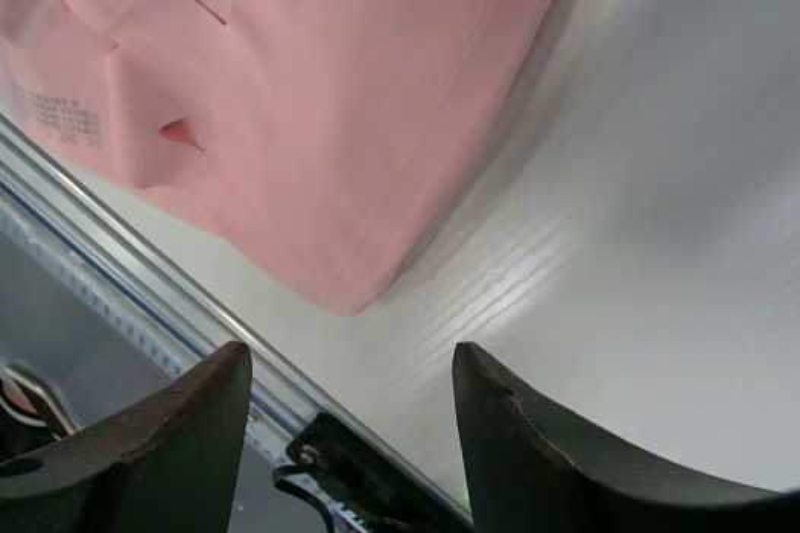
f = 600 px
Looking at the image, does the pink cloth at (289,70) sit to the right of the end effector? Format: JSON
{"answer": false}

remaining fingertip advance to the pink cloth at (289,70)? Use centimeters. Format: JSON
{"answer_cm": 6.5}

